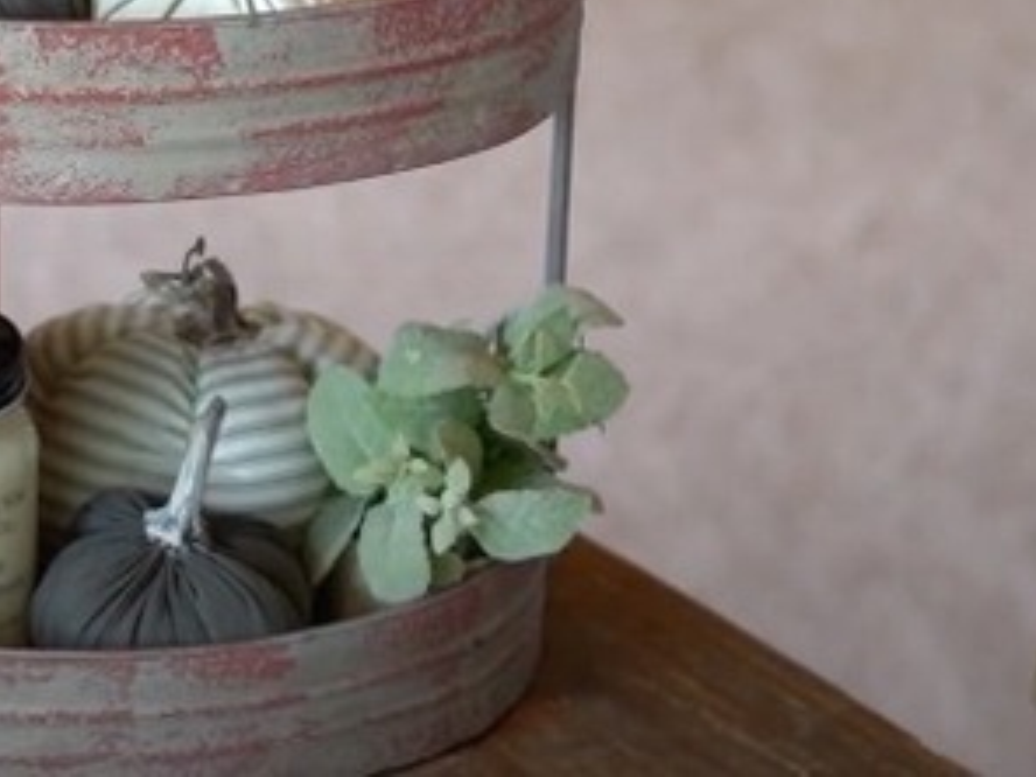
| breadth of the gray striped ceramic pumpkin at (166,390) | 0.13 metres |
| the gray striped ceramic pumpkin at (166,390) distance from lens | 2.20 metres |
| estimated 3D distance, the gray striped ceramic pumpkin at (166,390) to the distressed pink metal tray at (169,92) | 0.22 metres |
